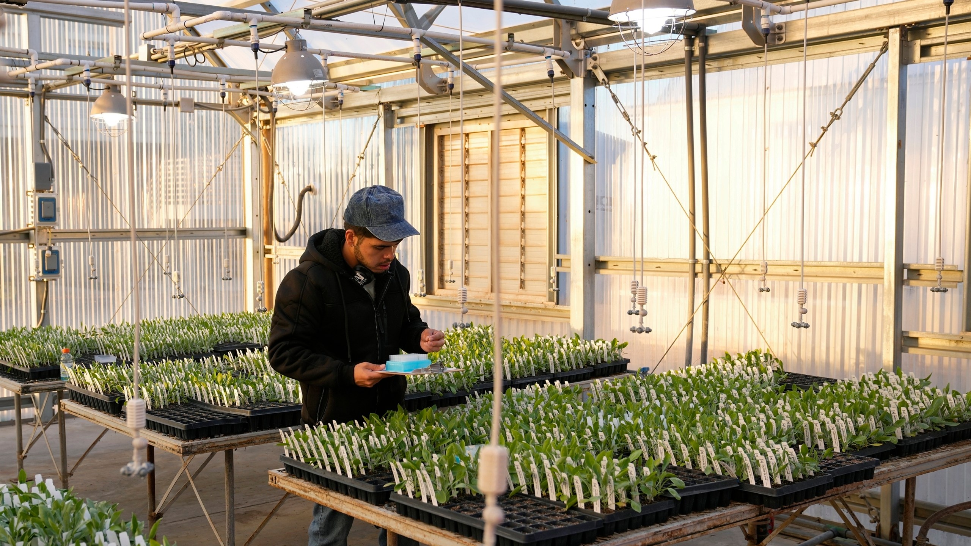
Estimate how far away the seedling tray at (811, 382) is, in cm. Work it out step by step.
Edge pixels: (778, 381), (836, 382)
Actual size ≈ 29.9 cm
Apparent size = sqrt((836 - 778)^2 + (382 - 381)^2) = 58 px
Focal length ≈ 910 px
Distance = focal length * actual size / apparent size = 910 * 29.9 / 58 = 469.1 cm
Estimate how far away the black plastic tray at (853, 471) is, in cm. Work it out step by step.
Edge pixels: (824, 472), (879, 460)
Actual size ≈ 18.9 cm
Apparent size = sqrt((879 - 824)^2 + (472 - 460)^2) = 56 px
Distance = focal length * actual size / apparent size = 910 * 18.9 / 56 = 307.1 cm
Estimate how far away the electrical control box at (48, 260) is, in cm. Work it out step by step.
Edge pixels: (48, 246), (48, 279)
Actual size ≈ 29.3 cm
Apparent size = 279 - 246 = 33 px
Distance = focal length * actual size / apparent size = 910 * 29.3 / 33 = 808.0 cm
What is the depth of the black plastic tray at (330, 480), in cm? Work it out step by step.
Edge pixels: (285, 469), (393, 489)
Actual size ≈ 35.2 cm
Apparent size = sqrt((393 - 285)^2 + (489 - 469)^2) = 110 px
Distance = focal length * actual size / apparent size = 910 * 35.2 / 110 = 291.2 cm
